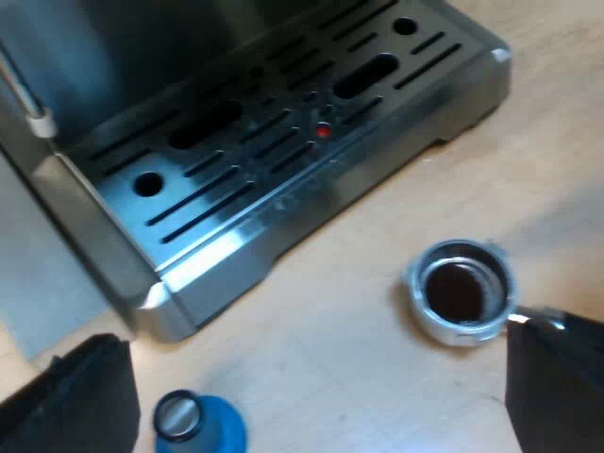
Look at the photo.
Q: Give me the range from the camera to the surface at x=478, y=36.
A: approx. 412 mm
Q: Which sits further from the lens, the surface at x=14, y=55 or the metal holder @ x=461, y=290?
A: the metal holder @ x=461, y=290
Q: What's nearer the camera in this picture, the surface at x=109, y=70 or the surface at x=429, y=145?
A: the surface at x=109, y=70
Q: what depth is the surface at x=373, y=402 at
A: approx. 339 mm
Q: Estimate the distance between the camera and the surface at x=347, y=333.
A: approx. 360 mm
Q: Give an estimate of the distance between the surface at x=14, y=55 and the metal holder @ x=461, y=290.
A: approx. 281 mm
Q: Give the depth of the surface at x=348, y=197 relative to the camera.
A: approx. 380 mm
